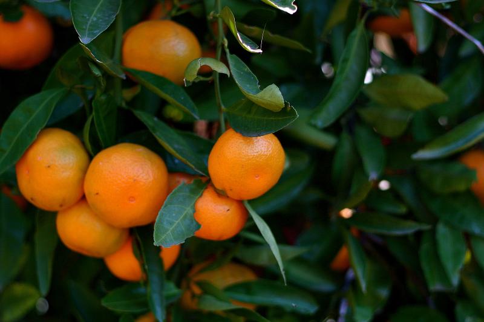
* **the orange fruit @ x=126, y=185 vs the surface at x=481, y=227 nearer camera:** the orange fruit @ x=126, y=185
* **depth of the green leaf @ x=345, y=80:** 63.0 cm
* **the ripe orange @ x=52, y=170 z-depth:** 58.0 cm
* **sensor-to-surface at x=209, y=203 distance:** 57.1 cm
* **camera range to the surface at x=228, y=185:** 55.9 cm
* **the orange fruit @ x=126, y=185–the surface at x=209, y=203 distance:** 6.0 cm
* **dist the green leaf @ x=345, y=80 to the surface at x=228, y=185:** 14.2 cm
